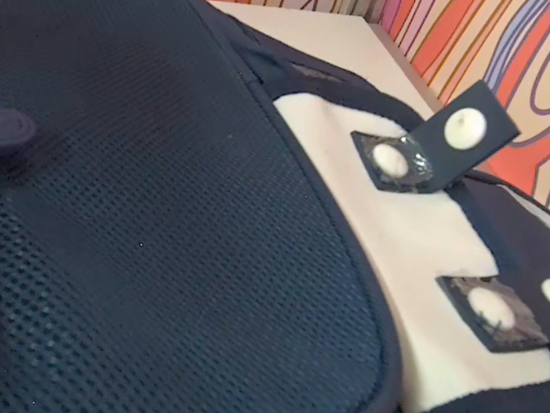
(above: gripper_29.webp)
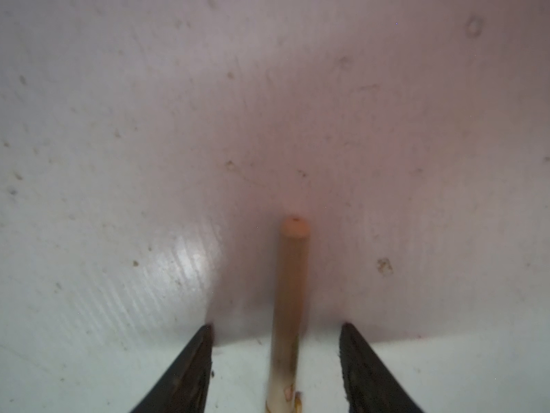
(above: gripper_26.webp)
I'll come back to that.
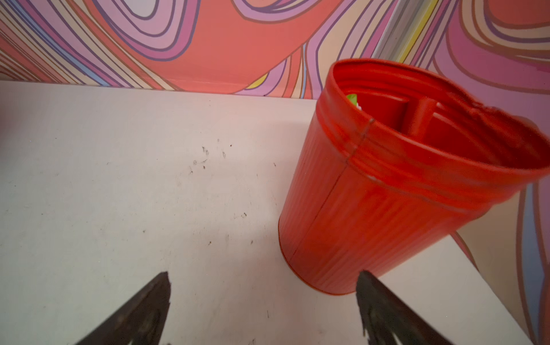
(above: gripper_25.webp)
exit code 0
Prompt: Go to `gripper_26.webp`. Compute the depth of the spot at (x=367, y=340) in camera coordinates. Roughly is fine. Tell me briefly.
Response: From where the picture was taken, the spot at (x=367, y=340) is about 4 inches away.

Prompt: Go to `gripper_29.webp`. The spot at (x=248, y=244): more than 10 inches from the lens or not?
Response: no

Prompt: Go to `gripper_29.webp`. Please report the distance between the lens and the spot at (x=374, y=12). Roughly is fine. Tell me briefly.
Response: The spot at (x=374, y=12) has a depth from the camera of 27 inches.

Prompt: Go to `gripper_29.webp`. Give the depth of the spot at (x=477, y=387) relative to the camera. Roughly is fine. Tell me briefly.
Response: In camera coordinates, the spot at (x=477, y=387) has a depth of 6 inches.

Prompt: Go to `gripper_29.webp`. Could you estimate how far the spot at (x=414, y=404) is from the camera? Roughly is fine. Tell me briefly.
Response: The spot at (x=414, y=404) appears at a camera distance of 6 inches.

